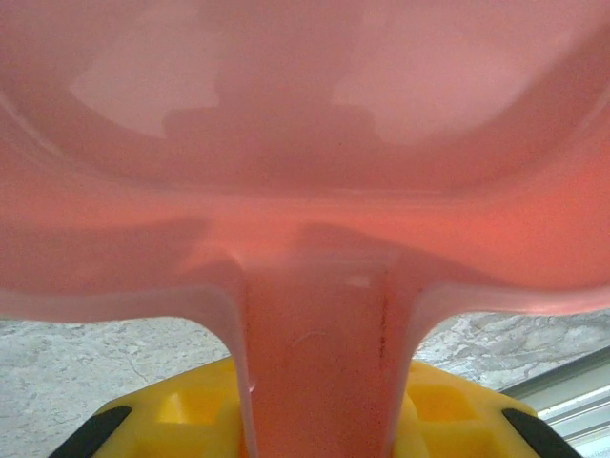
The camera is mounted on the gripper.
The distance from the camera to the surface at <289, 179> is 8.2cm.
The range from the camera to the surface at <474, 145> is 8.0cm.
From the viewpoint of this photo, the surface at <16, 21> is 6.8cm away.
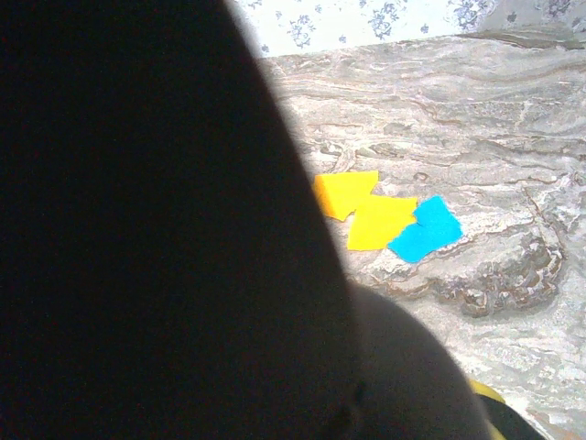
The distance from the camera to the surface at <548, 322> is 27.1cm.
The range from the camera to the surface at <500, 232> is 32.1cm.
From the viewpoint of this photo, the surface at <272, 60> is 54.4cm away.
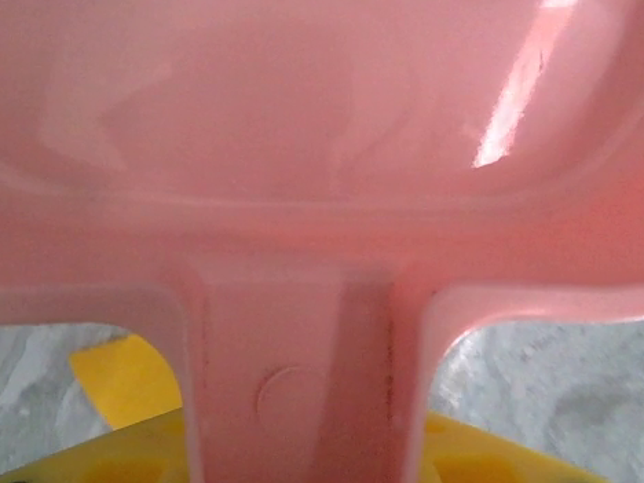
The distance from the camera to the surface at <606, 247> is 6.9cm.
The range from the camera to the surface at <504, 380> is 15.0cm.
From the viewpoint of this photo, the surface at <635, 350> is 15.0cm away.
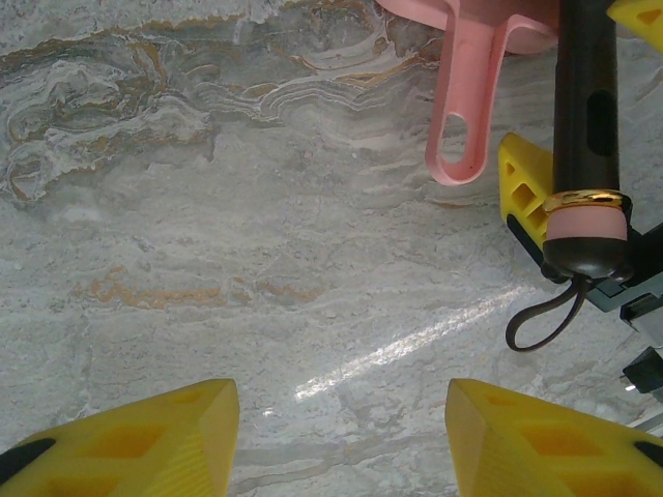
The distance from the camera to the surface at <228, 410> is 8.9cm.
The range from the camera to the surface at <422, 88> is 21.3cm.
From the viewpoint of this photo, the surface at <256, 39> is 19.9cm away.
